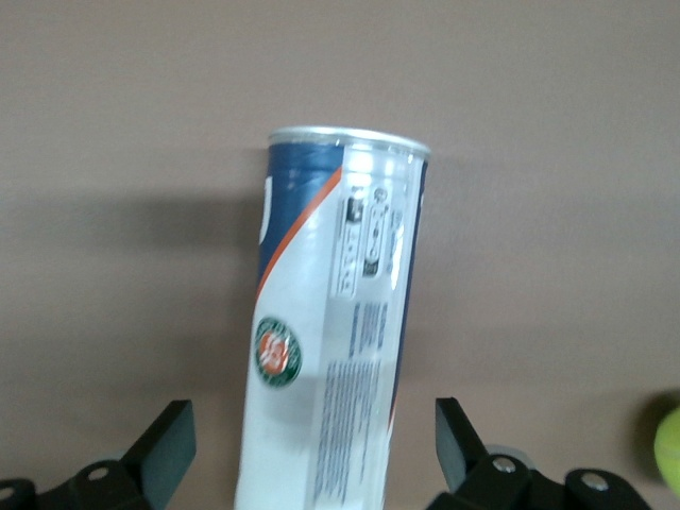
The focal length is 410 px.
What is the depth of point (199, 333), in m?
0.237
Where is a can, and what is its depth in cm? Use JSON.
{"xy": [343, 188], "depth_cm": 16.0}
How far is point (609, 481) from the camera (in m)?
0.094
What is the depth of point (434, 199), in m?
0.236
